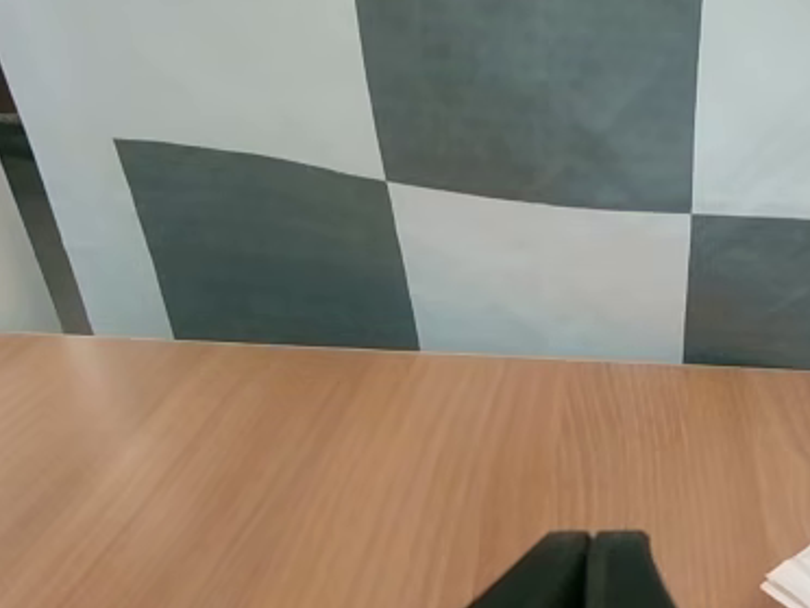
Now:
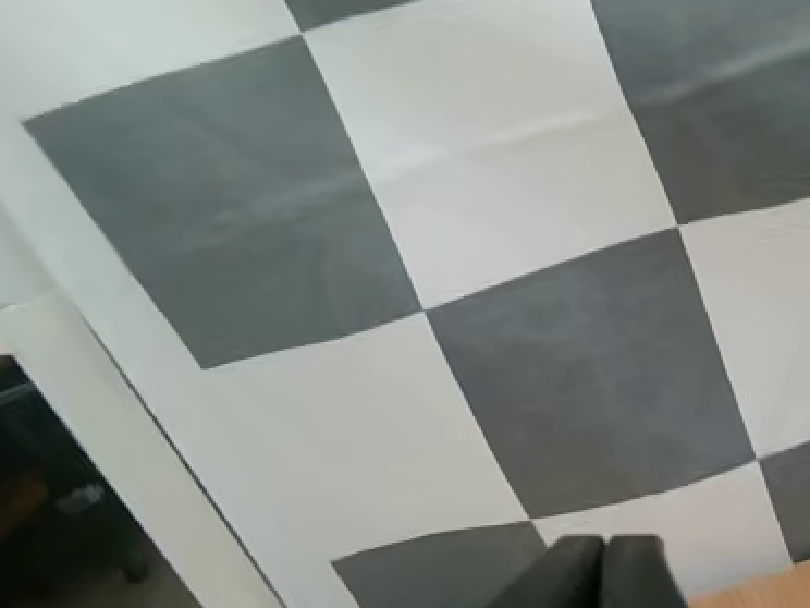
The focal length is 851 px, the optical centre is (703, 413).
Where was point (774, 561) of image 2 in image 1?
[663, 350]
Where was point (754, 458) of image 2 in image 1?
[689, 211]
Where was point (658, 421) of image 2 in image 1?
[591, 112]
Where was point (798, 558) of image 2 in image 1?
[690, 359]
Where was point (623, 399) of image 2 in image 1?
[558, 62]
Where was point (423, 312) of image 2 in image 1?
out of view
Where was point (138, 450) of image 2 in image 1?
out of view
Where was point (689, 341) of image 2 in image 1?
[668, 18]
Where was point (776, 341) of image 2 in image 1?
[773, 67]
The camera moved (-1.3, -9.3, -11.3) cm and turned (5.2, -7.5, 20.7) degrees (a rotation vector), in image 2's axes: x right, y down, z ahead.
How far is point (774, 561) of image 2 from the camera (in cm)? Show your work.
Match in image 1: (663, 350)
Lens distortion: small
Corrected for the turn = (663, 350) rotated by (-5.2, 7.5, -20.7) degrees = (766, 424)
Disparity in y = 424 - 561 = -137 px
Pixels from centre = 424 - 413 = 11 px
Depth = (focal length * move down - pixels from centre * move ahead) / disparity = (851 * (-9.3) - 11 * (-11.3)) / (-137) = (-7914.3 - (-124.3)) / (-137) = -7790 / (-137) = 56.9 cm
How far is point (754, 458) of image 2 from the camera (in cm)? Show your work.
Match in image 1: (689, 211)
Lens distortion: small
Corrected for the turn = (689, 211) rotated by (-5.2, 7.5, -20.7) degrees = (742, 287)
Disparity in y = 287 - 458 = -171 px
Pixels from centre = 287 - 413 = -126 px
Depth = (focal length * move down - pixels from centre * move ahead) / disparity = (851 * (-9.3) - (-126) * (-11.3)) / (-171) = (-7914.3 - 1423.8) / (-171) = -9338.1 / (-171) = 54.6 cm
